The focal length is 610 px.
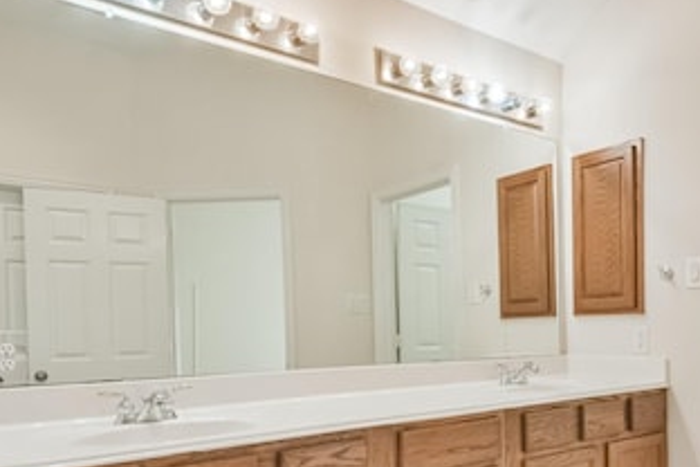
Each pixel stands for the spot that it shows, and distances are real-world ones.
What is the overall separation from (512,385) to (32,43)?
190cm

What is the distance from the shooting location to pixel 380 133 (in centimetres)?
240

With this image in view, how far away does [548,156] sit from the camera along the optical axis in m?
2.80

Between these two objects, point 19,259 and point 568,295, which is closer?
point 19,259

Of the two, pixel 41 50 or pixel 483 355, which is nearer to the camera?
pixel 41 50

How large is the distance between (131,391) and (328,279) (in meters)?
0.73

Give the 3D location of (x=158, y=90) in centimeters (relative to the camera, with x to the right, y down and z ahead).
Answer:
(-55, -41, 202)

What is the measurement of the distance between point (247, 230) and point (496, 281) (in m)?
1.12

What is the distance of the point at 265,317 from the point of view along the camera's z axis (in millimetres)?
2046

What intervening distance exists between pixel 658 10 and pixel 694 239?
0.96 metres

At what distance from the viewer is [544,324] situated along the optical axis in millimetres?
2630

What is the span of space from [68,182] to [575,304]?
2.01m

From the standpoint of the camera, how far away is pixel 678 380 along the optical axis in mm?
2186

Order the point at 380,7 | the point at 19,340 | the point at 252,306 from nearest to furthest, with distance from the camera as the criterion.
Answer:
the point at 19,340, the point at 252,306, the point at 380,7

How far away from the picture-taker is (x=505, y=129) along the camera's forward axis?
275cm

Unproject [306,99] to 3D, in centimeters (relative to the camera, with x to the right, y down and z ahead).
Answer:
(-13, -45, 227)

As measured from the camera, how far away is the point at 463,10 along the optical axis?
2603 millimetres

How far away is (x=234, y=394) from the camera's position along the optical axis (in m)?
1.94

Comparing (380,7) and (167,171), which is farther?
(380,7)

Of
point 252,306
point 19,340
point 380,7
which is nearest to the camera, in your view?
point 19,340

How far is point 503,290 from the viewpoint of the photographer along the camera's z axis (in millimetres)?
2593

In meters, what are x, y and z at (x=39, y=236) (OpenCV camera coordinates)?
(-0.82, 0.03, 1.80)

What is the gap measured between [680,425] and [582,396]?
0.57 m
